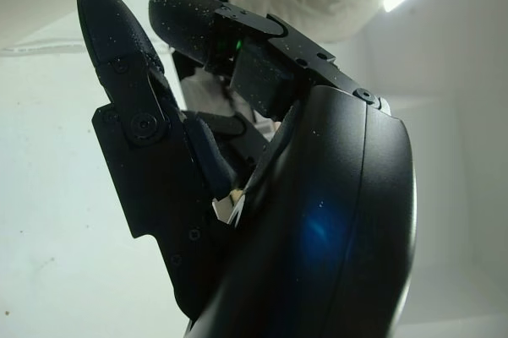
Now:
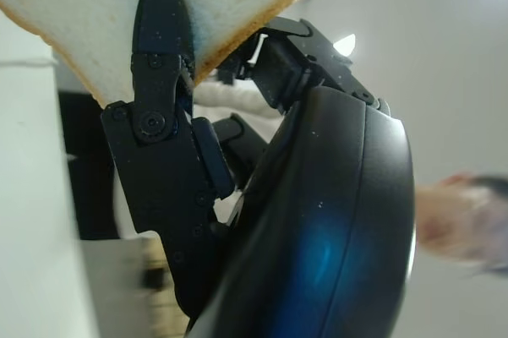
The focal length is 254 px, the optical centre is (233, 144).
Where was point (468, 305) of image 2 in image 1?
out of view
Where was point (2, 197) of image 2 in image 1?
hidden
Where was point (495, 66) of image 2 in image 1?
out of view
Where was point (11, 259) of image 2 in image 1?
hidden
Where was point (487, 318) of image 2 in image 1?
out of view
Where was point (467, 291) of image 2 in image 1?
out of view
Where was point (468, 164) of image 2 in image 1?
out of view
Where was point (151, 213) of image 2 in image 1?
on the gripper
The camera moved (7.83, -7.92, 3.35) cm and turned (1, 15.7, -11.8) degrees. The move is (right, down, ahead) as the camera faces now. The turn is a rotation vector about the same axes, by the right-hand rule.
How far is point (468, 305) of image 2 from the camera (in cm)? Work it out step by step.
Same point in image 1: out of view, so can't triangulate
Depth by eye: about 127.0 cm
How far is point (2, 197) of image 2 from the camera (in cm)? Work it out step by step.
Same point in image 1: hidden, so can't triangulate
Depth by eye: about 28.3 cm
